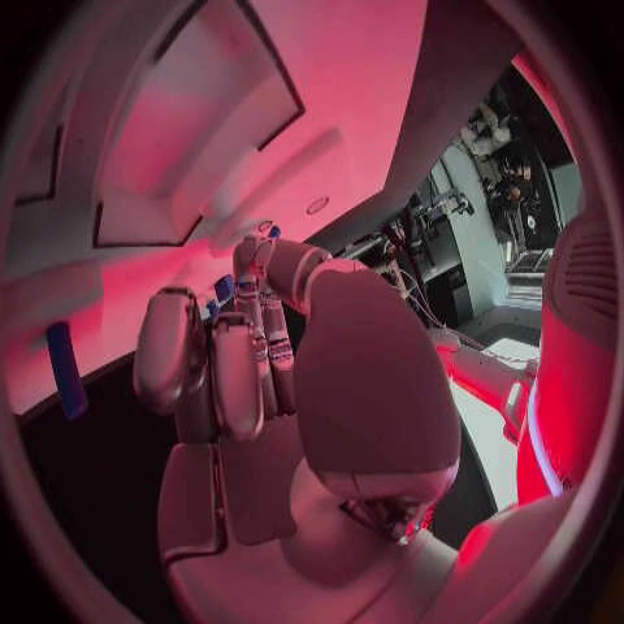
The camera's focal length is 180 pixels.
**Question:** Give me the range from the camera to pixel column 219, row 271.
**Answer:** About 16.2 centimeters from the camera.

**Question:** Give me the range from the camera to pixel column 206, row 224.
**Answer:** About 9.3 centimeters from the camera.

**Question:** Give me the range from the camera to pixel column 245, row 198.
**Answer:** About 9.2 centimeters from the camera.

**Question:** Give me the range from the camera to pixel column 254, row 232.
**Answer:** About 13.2 centimeters from the camera.

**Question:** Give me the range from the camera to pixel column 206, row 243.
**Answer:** About 11.0 centimeters from the camera.

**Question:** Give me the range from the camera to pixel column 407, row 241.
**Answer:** About 51.6 centimeters from the camera.

